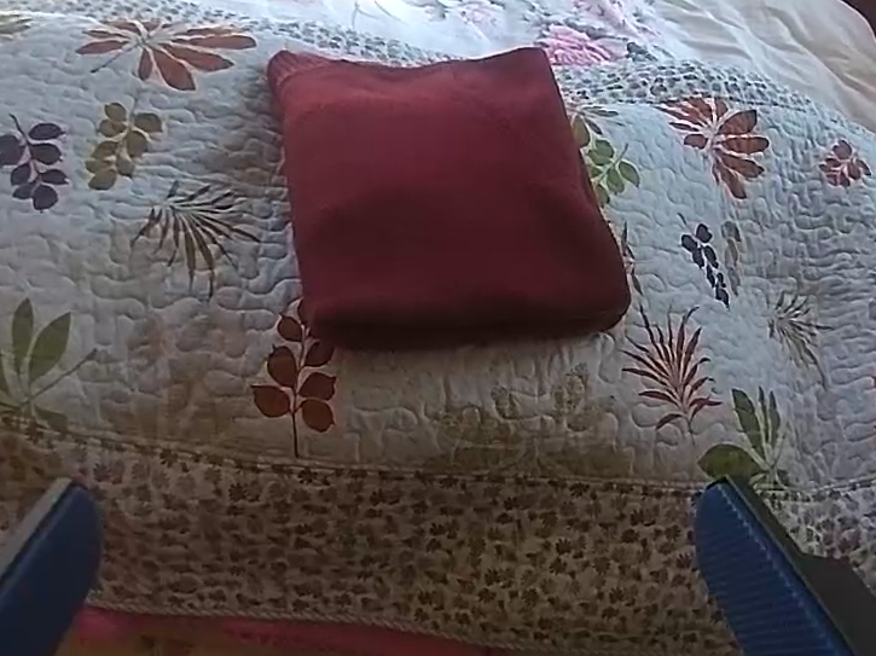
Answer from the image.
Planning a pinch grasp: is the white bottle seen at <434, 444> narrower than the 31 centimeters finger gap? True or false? This image doesn't seem to have a white bottle in it.
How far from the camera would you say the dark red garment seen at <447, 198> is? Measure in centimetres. 52.3 centimeters
